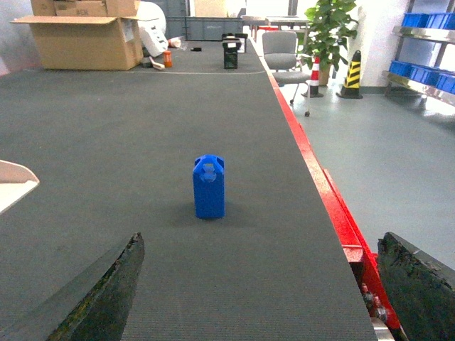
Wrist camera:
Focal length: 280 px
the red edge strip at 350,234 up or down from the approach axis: down
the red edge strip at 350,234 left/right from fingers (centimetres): right: 16
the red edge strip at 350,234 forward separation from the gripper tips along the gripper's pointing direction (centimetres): 25
